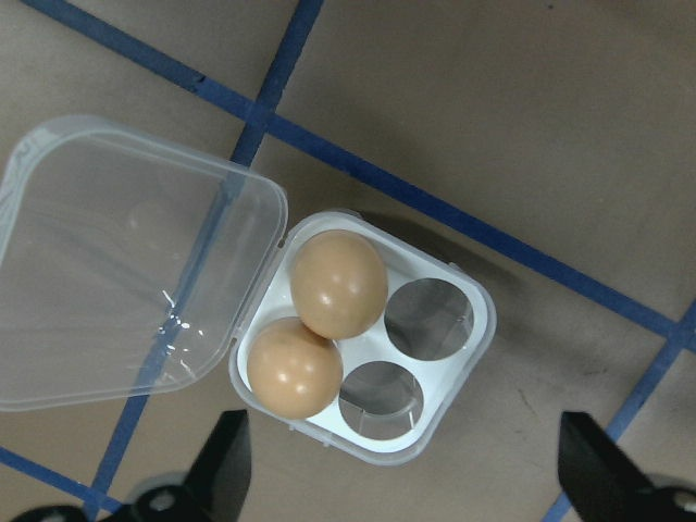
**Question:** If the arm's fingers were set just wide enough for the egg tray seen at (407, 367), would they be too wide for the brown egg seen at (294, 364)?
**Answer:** Yes.

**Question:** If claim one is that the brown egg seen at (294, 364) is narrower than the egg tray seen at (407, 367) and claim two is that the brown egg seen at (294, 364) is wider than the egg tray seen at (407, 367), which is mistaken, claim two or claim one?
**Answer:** Claim two.

